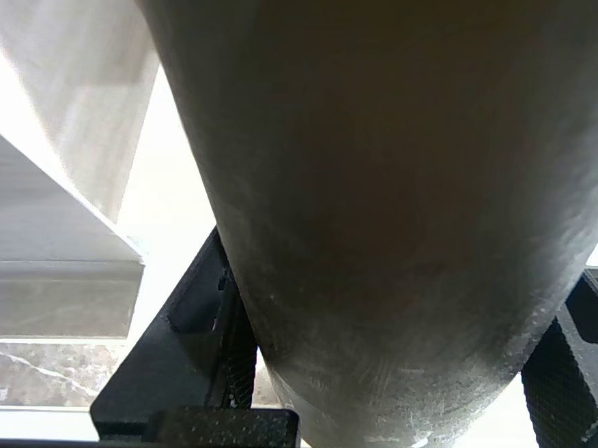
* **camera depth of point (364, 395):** 11 cm.
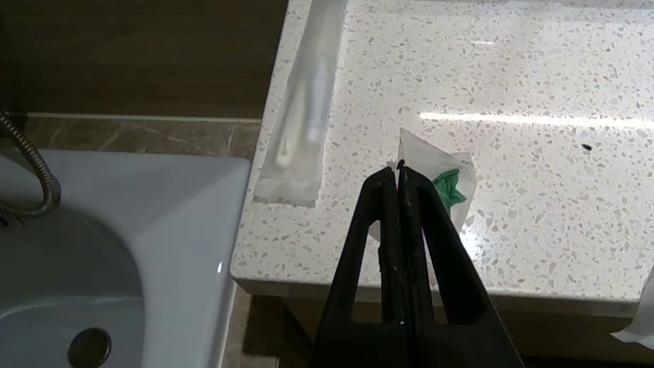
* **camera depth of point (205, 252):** 53 cm.
